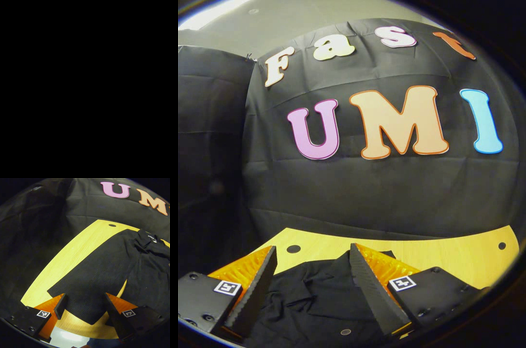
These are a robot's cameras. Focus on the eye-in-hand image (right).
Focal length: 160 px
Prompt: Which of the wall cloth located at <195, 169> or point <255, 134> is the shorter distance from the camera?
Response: the wall cloth located at <195, 169>

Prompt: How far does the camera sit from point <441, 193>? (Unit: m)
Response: ~0.546 metres

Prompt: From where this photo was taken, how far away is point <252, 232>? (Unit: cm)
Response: ~85.9 centimetres

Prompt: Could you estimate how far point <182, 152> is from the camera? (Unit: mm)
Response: ~438 millimetres

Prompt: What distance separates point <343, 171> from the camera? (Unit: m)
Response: ~0.674 metres

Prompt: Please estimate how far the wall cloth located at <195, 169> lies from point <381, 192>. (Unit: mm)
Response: ~917 millimetres

